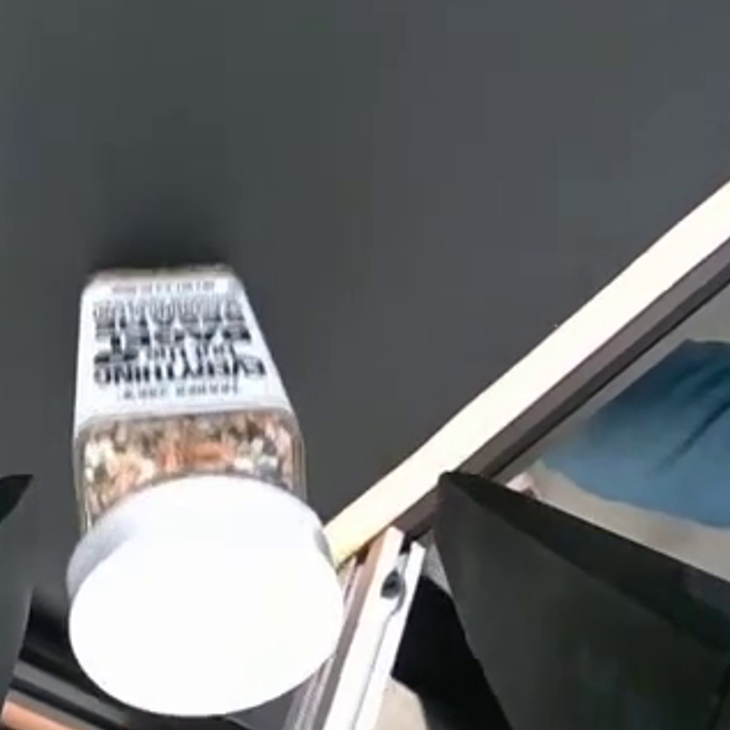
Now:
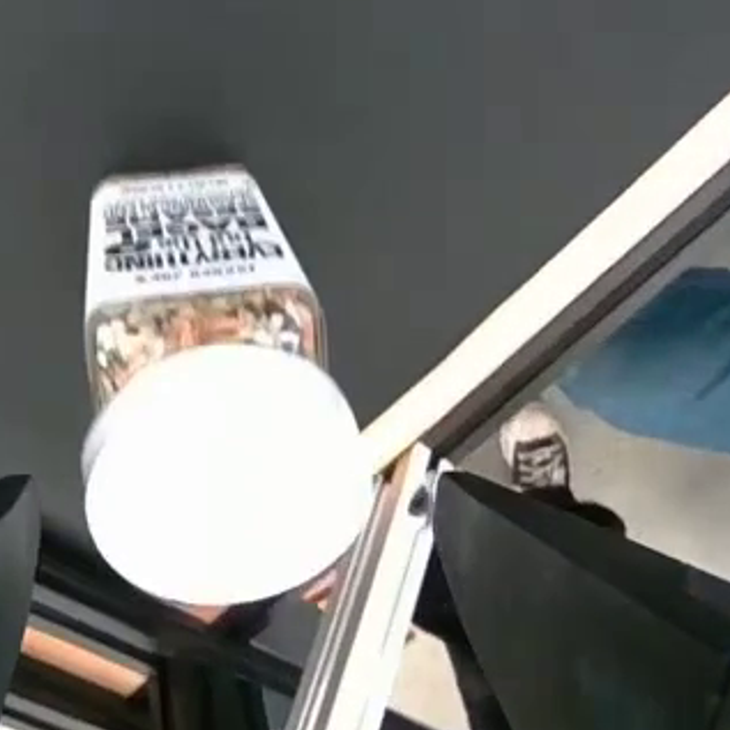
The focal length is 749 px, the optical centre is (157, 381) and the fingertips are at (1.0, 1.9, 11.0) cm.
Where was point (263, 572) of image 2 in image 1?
[239, 683]
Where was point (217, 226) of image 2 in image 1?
[203, 337]
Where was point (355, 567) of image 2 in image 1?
[330, 651]
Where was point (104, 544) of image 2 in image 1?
[83, 659]
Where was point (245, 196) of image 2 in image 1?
[230, 304]
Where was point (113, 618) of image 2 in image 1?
[86, 692]
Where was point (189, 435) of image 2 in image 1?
[172, 561]
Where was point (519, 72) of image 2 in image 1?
[497, 185]
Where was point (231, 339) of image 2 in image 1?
[214, 465]
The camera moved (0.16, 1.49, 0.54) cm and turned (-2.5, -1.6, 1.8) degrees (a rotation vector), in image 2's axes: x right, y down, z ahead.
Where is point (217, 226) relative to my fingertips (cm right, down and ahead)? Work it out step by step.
In image 1: (203, 337)
Lens distortion: small
With the camera's turn undone = (203, 337) rotated by (2.5, 1.6, -1.8) degrees = (222, 302)
Parallax in y = 302 - 226 = 76 px
Pixels from centre = 302 - 381 = -79 px
Depth = (focal length × move down - pixels from centre × move ahead) / parallax = (749 × 1.49 - (-79) × 0.54) / 76 = (1116.01 - (-42.66)) / 76 = 1158.67 / 76 = 15.2 cm
Right of the camera = (x - centre x) × depth / focal length = (217 - 157) × 15.2 / 749 = 1.2 cm
Down from the camera = (y - centre y) × depth / focal length = (226 - 381) × 15.2 / 749 = -3.1 cm
Offset = (right, down, depth) - fingertips = (1.2, -3.1, 15.2) - (1.0, 1.9, 11.0) = (0.2, -5.0, 4.2) cm
Between the fingers? no
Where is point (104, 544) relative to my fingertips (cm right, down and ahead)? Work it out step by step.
In image 1: (83, 659)
Lens distortion: small
With the camera's turn undone = (83, 659) rotated by (2.5, 1.6, -1.8) degrees = (113, 624)
Parallax in y = 624 - 544 = 80 px
Pixels from centre = 624 - 381 = 243 px
Depth = (focal length × move down - pixels from centre × move ahead) / parallax = (749 × 1.49 - 243 × 0.54) / 80 = (1116.01 - 131.22) / 80 = 984.79 / 80 = 12.3 cm
Right of the camera = (x - centre x) × depth / focal length = (104 - 157) × 12.3 / 749 = -0.9 cm
Down from the camera = (y - centre y) × depth / focal length = (544 - 381) × 12.3 / 749 = 2.7 cm
Offset = (right, down, depth) - fingertips = (-0.9, 2.7, 12.3) - (1.0, 1.9, 11.0) = (-1.9, 0.8, 1.3) cm
Between the fingers? maybe
